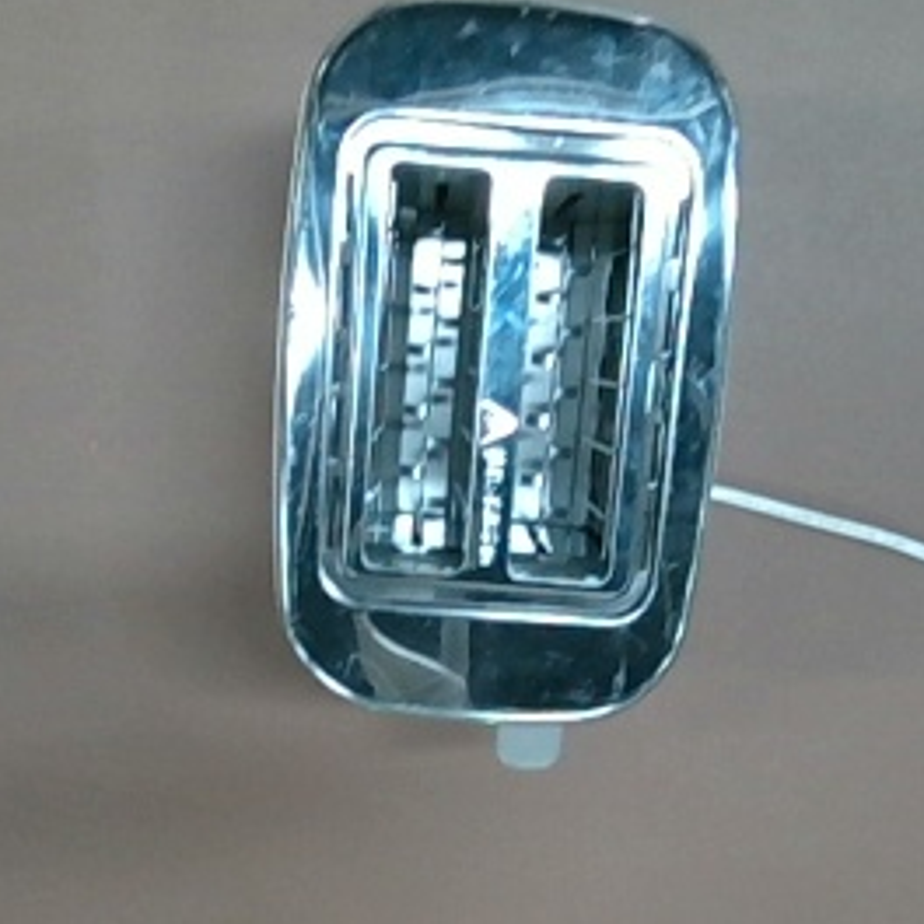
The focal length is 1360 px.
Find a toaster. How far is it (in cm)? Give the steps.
Location: (505, 362)
Edge pixels: (471, 719), (528, 4)
Size in the image = sqrt((528 - 471)^2 + (719 - 4)^2) = 717 px
Actual size: about 24.6 cm
Distance from the camera = focal length * actual size / size in the image = 1360 * 24.6 / 717 = 46.7 cm
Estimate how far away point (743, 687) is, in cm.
68.0
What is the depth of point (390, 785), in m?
0.689
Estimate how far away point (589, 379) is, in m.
0.496
